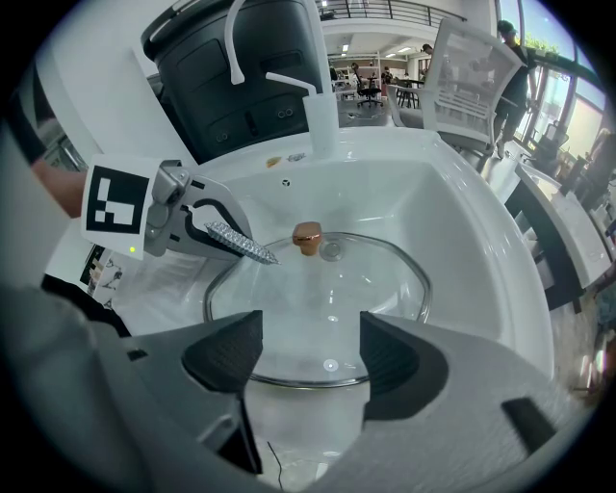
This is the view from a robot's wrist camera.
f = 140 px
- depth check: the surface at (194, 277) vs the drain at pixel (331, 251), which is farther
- the drain at pixel (331, 251)
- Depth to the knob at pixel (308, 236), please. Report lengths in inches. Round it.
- 6 in
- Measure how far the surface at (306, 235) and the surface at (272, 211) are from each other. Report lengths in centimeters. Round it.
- 21 cm
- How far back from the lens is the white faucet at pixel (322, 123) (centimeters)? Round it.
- 21 cm
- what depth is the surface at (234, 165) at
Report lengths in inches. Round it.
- 13 in
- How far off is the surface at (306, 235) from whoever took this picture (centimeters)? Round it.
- 16 cm
